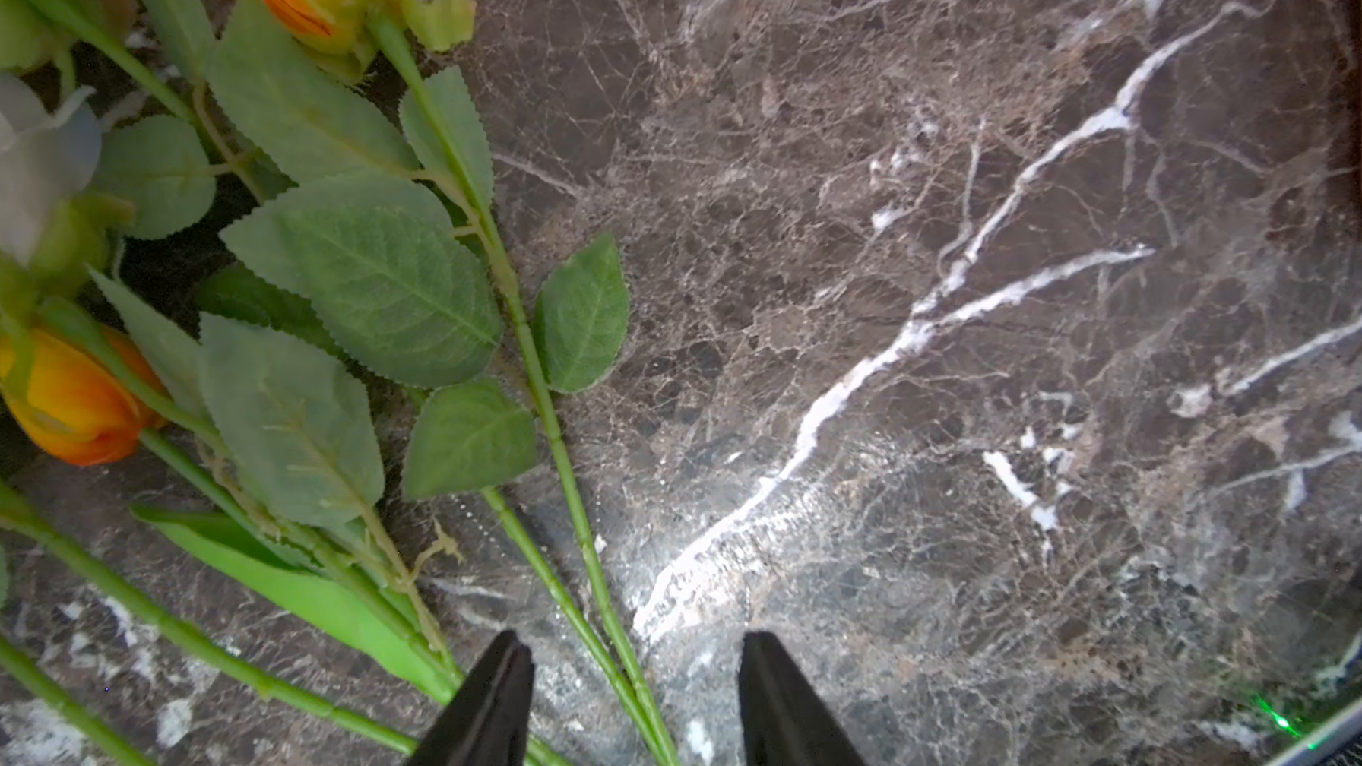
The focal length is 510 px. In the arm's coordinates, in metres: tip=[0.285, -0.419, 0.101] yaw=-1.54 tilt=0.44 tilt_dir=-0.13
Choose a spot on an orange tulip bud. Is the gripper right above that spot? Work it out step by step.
Orange tulip bud: pixel (77, 413)
Where the gripper would land: (618, 510)
Gap right in the picture ≈ -0.150 m
Gap up in the picture ≈ 0.039 m
Picture right, in the arm's axes = (cos(yaw), sin(yaw)) = (cos(-1.54), sin(-1.54)) = (0.031, -1.000)
Picture up, in the arm's axes = (-sin(yaw), cos(yaw)) = (1.000, 0.031)
Move = gap right * picture right + gap up * picture up = -0.150 * (0.031, -1.000) + 0.039 * (1.000, 0.031) = (0.034, 0.151) m
Goal = tip + move = (0.285, -0.419) + (0.034, 0.151) = (0.319, -0.268) m
Length of the move = sqrt(0.034^2 + 0.151^2) = 0.155 m
Lined up (within 0.02 m)? 0.155 >= 0.02, so no
